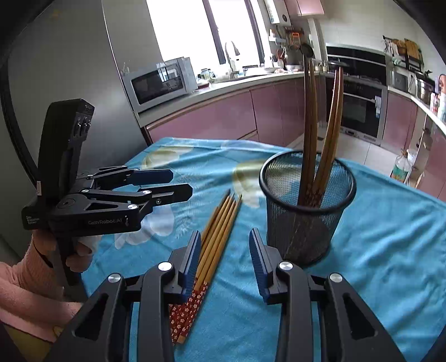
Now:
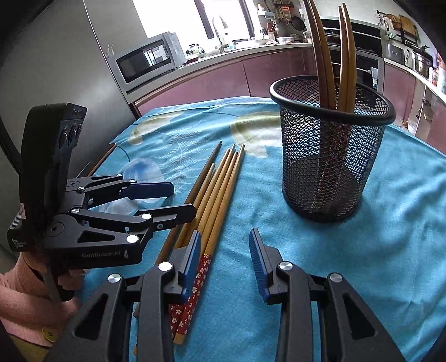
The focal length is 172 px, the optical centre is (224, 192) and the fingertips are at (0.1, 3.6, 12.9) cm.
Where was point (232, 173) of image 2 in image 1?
[229, 219]
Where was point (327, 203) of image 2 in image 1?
[297, 253]
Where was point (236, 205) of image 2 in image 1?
[230, 247]
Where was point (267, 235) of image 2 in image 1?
[251, 272]
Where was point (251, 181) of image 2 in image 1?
[243, 227]
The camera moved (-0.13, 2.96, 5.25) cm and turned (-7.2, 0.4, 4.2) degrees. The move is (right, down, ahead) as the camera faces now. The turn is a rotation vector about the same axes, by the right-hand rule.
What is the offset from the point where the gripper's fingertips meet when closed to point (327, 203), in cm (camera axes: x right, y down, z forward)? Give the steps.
Match in image 1: (297, 253)
Lens distortion: too large to triangulate
Estimated depth ~ 11.3 cm
Right of the camera ~ 7.9 cm
Down from the camera ~ 0.9 cm
From the fingertips = (right, down, depth) - fingertips = (7.9, 0.9, 11.3) - (0.1, 3.6, 12.9) = (7.8, -2.7, -1.6) cm
Would the fingertips close on that exact spot? no
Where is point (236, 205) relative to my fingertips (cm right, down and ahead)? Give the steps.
Match in image 1: (230, 247)
Lens distortion: too large to triangulate
Estimated depth ~ 16.4 cm
Right of the camera = (x - centre x) * depth / focal length = (236 - 224) * 16.4 / 172 = 1.1 cm
Down from the camera = (y - centre y) * depth / focal length = (205 - 192) * 16.4 / 172 = 1.2 cm
From the fingertips = (right, down, depth) - fingertips = (1.1, 1.2, 16.4) - (0.1, 3.6, 12.9) = (1.0, -2.4, 3.5) cm
Would the fingertips close on that exact spot? no
